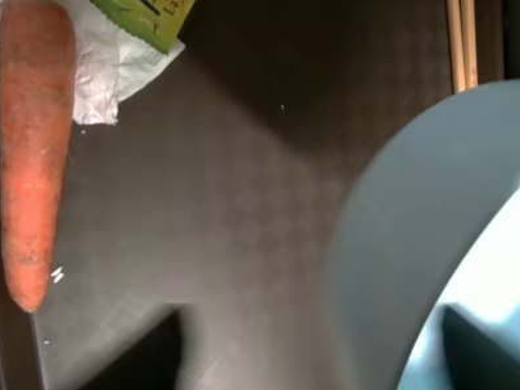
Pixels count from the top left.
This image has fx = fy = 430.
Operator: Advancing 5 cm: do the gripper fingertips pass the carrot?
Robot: no
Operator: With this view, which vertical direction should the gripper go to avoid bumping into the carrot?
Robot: down
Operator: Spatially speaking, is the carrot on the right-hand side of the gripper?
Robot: no
